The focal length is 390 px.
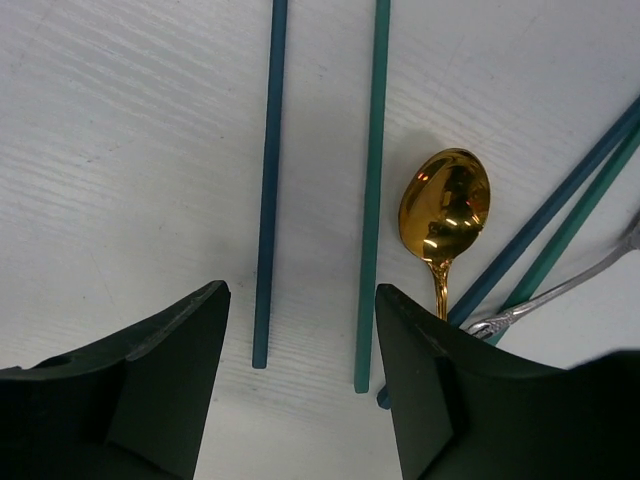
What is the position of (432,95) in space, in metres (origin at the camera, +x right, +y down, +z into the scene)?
(0.041, -0.053, 0.138)

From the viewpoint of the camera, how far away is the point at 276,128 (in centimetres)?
13.8

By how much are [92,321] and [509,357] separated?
162 mm

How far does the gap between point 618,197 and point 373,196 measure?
0.344 ft

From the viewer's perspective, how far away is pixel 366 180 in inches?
5.88

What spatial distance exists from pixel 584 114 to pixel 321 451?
7.93 inches

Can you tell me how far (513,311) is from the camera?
181 millimetres

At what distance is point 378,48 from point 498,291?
0.12 meters

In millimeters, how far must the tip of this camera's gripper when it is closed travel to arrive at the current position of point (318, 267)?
18

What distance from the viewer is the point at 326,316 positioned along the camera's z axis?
0.17m

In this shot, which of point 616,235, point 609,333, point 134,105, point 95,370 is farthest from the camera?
point 609,333

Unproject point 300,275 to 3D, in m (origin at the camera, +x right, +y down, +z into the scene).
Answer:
(-0.007, 0.012, 0.165)

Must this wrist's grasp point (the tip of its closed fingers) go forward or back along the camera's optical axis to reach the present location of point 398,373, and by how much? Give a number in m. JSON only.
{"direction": "back", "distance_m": 0.042}

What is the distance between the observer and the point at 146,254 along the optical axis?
15.5 centimetres

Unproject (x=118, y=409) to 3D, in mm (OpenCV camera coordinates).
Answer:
(-35, 29, 68)

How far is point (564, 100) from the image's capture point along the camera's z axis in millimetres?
142

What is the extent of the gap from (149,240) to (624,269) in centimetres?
20.9

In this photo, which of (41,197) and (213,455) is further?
(213,455)

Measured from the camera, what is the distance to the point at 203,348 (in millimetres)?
118

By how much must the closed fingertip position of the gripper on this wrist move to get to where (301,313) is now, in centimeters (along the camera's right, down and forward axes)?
(-0.1, 1.3, 2.4)

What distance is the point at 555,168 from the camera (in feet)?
0.50

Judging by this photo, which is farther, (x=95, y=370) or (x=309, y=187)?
(x=309, y=187)

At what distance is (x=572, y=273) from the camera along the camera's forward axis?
17.6 cm

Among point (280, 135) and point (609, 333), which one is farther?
point (609, 333)

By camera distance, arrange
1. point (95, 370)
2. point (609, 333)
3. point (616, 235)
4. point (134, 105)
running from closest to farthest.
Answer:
point (95, 370) < point (134, 105) < point (616, 235) < point (609, 333)

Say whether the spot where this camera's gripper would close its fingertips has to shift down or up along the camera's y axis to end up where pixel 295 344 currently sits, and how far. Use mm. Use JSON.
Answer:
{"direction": "down", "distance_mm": 29}

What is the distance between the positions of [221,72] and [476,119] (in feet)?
0.30
